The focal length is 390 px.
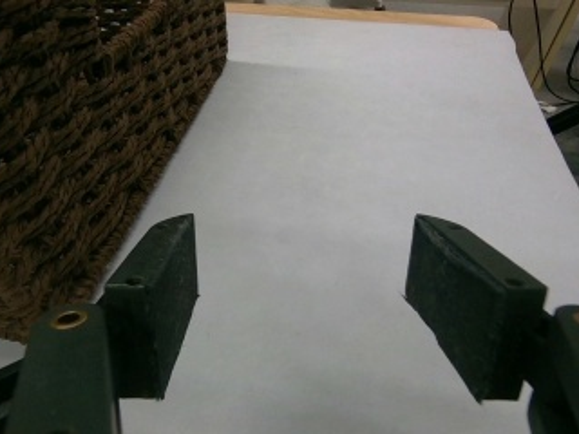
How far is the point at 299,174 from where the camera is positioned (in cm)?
21.8

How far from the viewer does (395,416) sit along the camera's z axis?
0.13 meters

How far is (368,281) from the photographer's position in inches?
6.70

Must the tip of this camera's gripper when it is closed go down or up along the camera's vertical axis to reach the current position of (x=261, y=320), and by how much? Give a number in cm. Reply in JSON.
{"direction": "down", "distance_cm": 3.5}

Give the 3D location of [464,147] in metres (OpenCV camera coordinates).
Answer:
(0.103, -0.041, 0.238)

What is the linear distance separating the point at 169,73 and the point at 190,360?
0.15 metres

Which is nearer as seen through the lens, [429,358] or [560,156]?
[429,358]

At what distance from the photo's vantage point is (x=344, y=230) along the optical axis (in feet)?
0.62

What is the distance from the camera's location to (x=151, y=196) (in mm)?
203

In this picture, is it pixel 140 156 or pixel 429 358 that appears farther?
pixel 140 156

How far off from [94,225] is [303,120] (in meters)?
0.15

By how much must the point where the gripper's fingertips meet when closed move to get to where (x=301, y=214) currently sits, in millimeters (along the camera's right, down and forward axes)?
(3, -8, 84)

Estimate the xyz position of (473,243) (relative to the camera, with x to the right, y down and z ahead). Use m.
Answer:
(0.038, 0.006, 0.085)

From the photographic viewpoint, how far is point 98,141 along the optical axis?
0.15m

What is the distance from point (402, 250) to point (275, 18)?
295mm

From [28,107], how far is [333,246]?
129 millimetres

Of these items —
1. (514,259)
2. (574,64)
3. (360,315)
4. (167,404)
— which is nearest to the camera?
(167,404)

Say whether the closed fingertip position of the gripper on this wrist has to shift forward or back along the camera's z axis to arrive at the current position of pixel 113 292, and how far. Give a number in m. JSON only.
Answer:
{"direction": "back", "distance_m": 0.045}

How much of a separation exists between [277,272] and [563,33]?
1465 mm

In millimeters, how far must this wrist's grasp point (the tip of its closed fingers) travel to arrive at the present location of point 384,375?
66

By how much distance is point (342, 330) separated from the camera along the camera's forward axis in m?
0.15

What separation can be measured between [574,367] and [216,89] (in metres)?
0.27

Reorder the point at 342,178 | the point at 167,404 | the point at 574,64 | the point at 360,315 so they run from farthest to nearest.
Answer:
1. the point at 574,64
2. the point at 342,178
3. the point at 360,315
4. the point at 167,404

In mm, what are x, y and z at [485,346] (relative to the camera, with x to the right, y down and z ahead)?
(36, 24, 73)

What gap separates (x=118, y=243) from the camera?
0.558 feet

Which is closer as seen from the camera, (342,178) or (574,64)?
(342,178)

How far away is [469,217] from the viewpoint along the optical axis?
0.20 metres
